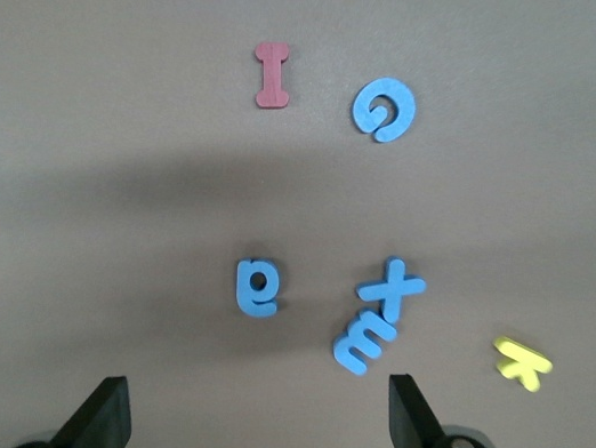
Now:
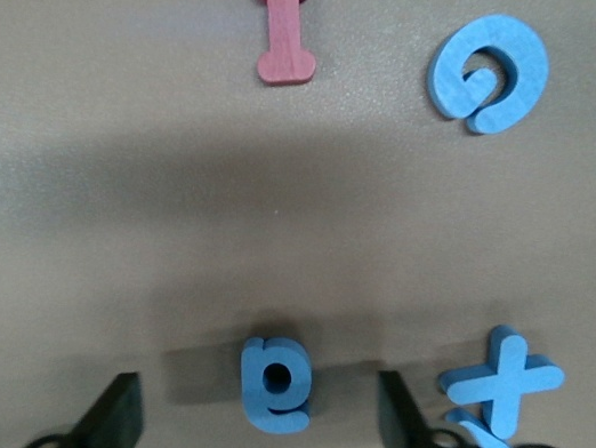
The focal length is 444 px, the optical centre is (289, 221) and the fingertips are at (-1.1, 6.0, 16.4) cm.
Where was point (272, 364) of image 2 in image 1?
[256, 272]
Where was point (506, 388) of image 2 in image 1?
[392, 291]
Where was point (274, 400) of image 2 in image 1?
[256, 295]
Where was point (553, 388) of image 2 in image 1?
[419, 291]
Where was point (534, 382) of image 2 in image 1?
[409, 288]
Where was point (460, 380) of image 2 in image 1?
[366, 285]
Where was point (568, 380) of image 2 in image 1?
[428, 287]
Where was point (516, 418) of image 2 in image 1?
[399, 310]
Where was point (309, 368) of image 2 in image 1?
[278, 276]
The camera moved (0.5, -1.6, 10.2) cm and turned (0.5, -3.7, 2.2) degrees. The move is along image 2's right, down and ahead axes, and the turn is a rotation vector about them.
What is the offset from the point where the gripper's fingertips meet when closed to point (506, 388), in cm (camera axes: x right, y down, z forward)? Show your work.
Same point in image 1: (392, 291)
Lens distortion: small
Without the rotation = (392, 291) rotated by (-0.5, 3.7, -2.2) degrees = (426, 292)
Parallax in y = 292 - 388 = -96 px
Pixels from centre = 292 - 221 = 71 px
Depth = (focal length * move down - pixels from centre * move ahead) / parallax = (444 * (-1.6) - 71 * 10.2) / (-96) = (-710.4 - 724.2) / (-96) = -1434.6 / (-96) = 14.9 cm
Right of the camera ~ 7.4 cm
Down from the camera ~ 5.7 cm
From the fingertips = (right, down, depth) - fingertips = (7.4, 5.7, 14.9) - (-1.1, 6.0, 16.4) = (8.5, -0.3, -1.5) cm
Would closing now pinch that exact spot? no
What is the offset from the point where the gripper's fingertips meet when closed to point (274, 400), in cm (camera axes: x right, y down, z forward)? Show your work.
Same point in image 1: (256, 295)
Lens distortion: small
Without the rotation = (256, 295) rotated by (-0.5, 3.7, -2.2) degrees = (288, 299)
Parallax in y = 299 - 400 = -101 px
Pixels from centre = 299 - 221 = 78 px
Depth = (focal length * move down - pixels from centre * move ahead) / parallax = (444 * (-1.6) - 78 * 10.2) / (-101) = (-710.4 - 795.6) / (-101) = -1506 / (-101) = 14.9 cm
Right of the camera = (x - centre x) * depth / focal length = (274 - 289) * 14.9 / 444 = -0.5 cm
Down from the camera = (y - centre y) * depth / focal length = (400 - 221) * 14.9 / 444 = 6.0 cm
From the fingertips = (right, down, depth) - fingertips = (-0.5, 6.0, 14.9) - (-1.1, 6.0, 16.4) = (0.6, 0.0, -1.5) cm
Would closing now pinch that exact spot? yes
